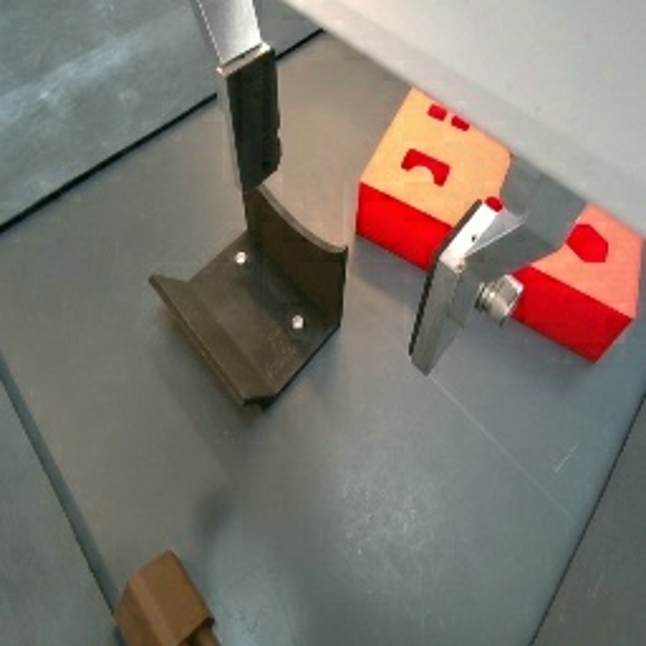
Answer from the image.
Query: Find the distance between the fixture seen at [256, 306] and the camera. Answer in a sentence.
Result: From the look of it, the fixture seen at [256, 306] is 13.5 in from the camera.
Query: What's the z-distance of the board seen at [468, 165] from the camera? Answer in a sentence.
Result: The z-distance from the camera to the board seen at [468, 165] is 14.3 in.
Query: What's the z-distance of the spot at [162, 483] from the camera? Answer in a sentence.
Result: Measured from the camera, the spot at [162, 483] is 11.2 in away.
Query: How much farther from the camera is the spot at [576, 374] than the spot at [392, 54]? Answer in a sentence.
Result: With the spot at [392, 54] set to zero depth, the spot at [576, 374] sits at 9.8 in.
Query: What's the z-distance of the spot at [314, 137] from the camera? Answer in a sentence.
Result: Seen from the camera, the spot at [314, 137] lies at a depth of 18.0 in.
Query: Report the depth value at the spot at [165, 147]. Answer in a sentence.
Result: From the look of it, the spot at [165, 147] is 17.5 in from the camera.
